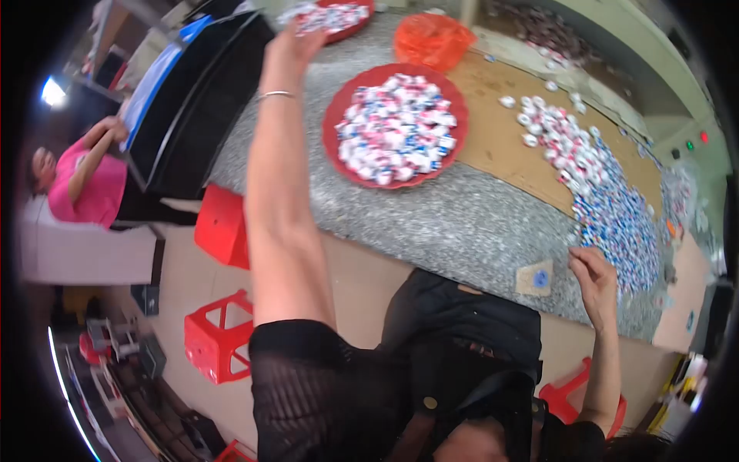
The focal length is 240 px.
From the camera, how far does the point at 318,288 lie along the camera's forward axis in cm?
21.5

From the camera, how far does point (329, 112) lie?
389mm

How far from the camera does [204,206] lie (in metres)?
0.78

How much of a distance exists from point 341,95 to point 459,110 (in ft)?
0.70

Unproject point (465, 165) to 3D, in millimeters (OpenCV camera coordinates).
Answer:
(146, -109, 378)

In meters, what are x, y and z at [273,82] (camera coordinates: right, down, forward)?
(-0.133, -0.184, 0.233)

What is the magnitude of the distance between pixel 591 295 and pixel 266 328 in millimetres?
376

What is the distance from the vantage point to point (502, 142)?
1.187ft

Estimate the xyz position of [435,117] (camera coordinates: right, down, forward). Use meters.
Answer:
(0.091, -0.186, 0.356)

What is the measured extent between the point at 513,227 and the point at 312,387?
0.36 m

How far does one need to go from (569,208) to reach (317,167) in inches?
18.61

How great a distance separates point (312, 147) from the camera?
0.43m

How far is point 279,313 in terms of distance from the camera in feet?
0.57

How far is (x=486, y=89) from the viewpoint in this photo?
1.222 ft

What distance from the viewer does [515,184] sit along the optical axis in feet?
1.15

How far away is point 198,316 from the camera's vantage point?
2.642ft

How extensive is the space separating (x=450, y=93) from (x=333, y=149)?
0.745 feet
